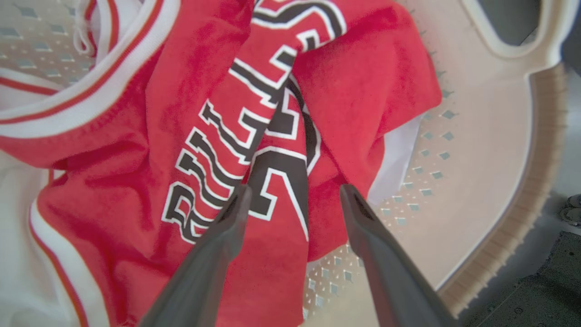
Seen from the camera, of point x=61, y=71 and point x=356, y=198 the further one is point x=61, y=71.
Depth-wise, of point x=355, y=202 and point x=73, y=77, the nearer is point x=355, y=202.
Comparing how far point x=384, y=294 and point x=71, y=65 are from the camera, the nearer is point x=384, y=294.
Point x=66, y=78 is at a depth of 14.3 centimeters.
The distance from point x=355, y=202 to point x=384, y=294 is 3.6 centimeters.
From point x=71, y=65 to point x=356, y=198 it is 19.9 centimeters.
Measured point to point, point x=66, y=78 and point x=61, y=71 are 0.7 centimeters apart.
